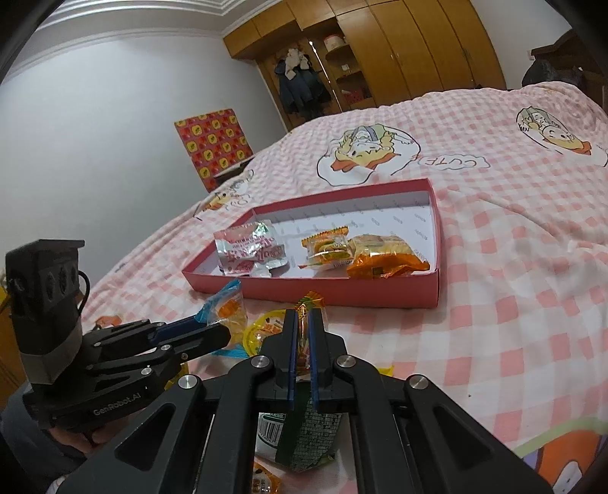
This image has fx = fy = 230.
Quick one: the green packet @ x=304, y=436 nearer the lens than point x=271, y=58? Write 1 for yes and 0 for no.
1

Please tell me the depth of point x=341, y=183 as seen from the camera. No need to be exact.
Maybe 0.45 m.

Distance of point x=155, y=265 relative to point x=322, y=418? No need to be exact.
It's about 0.54 m.

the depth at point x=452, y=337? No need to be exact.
I'd say 0.12 m.

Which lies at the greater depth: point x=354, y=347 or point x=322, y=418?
Point x=354, y=347 is the farther one.

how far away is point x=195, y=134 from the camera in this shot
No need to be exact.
1.86 m, roughly.

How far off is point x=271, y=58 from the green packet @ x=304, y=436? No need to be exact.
About 3.88 m, straight-line.

